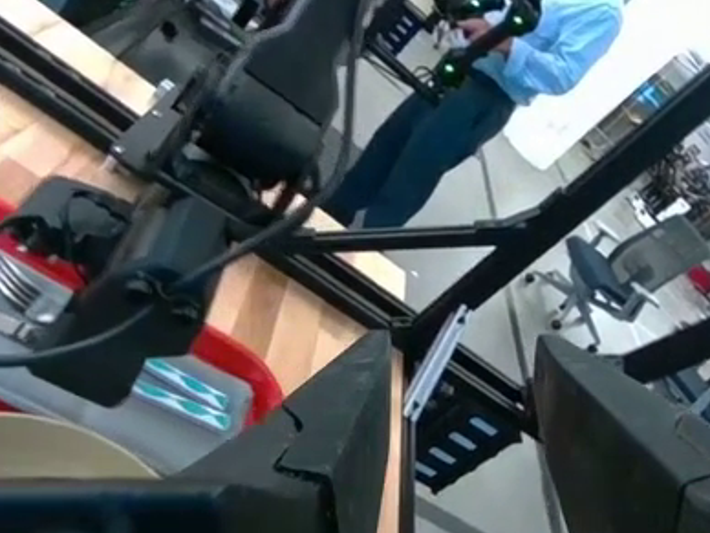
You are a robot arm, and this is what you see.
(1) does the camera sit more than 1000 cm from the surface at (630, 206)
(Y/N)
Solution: N
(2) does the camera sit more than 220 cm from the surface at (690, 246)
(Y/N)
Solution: Y
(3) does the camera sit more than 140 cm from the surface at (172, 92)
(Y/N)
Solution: N
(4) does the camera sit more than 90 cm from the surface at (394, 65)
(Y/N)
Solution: Y
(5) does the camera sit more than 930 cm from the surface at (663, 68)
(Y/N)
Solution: N
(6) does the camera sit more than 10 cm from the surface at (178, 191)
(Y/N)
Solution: Y
